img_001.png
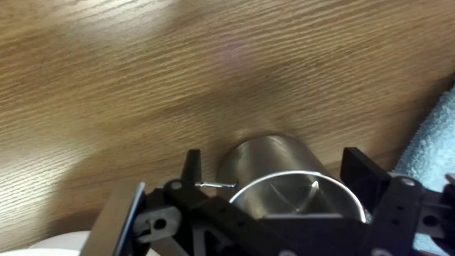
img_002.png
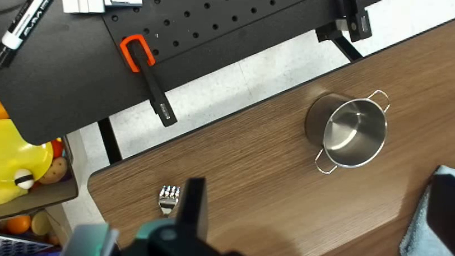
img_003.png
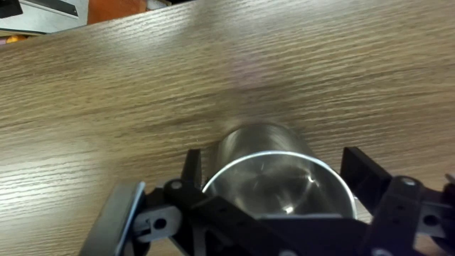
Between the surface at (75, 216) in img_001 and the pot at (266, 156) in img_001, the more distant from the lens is the surface at (75, 216) in img_001.
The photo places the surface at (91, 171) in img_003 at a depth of 8.7 inches.
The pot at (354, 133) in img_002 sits 25.1 inches from the camera.
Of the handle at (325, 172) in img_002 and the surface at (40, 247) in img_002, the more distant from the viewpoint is the surface at (40, 247) in img_002.
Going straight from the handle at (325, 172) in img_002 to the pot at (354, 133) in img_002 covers 3.1 inches.
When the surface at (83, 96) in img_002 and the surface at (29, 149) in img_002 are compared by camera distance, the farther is the surface at (29, 149) in img_002.
